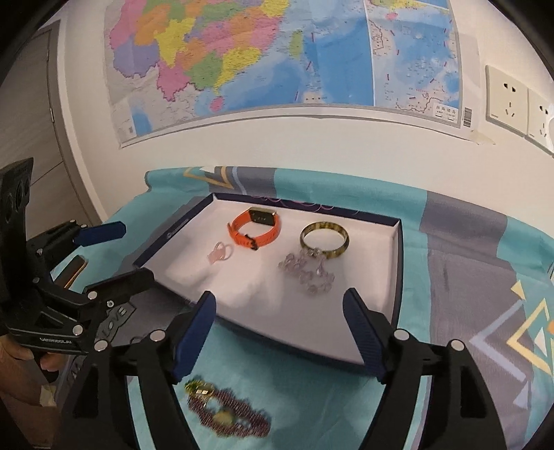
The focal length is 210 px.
Input: If the photo were read like a map with north at the top, which of the map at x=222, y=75 or the orange watch would be further north?
Output: the map
Input: Taking image rows numbered from the top, is the row of the map minus the row of the orange watch negative or positive?
Output: negative
